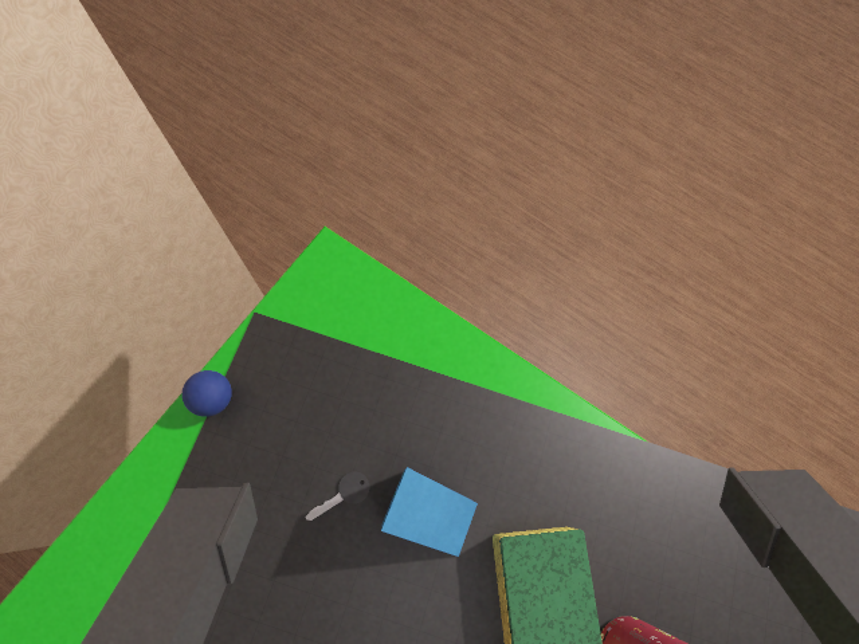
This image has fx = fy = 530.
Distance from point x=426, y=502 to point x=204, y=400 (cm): 20 centimetres
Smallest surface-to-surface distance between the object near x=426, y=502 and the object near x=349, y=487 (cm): 2 centimetres
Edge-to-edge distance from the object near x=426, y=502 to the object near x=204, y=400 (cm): 16 centimetres
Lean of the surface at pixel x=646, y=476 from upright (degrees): 90 deg
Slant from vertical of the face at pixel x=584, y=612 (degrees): 90 deg
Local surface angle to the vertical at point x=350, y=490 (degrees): 90 deg
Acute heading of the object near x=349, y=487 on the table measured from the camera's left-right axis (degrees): 23 deg
